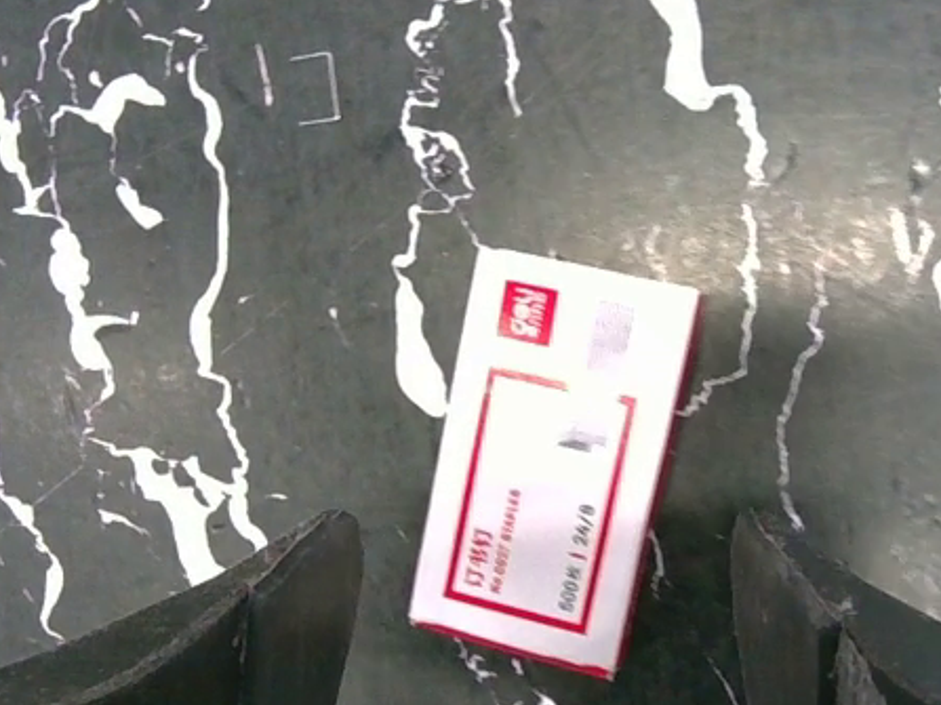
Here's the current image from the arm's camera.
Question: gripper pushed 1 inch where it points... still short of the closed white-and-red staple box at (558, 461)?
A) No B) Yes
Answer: A

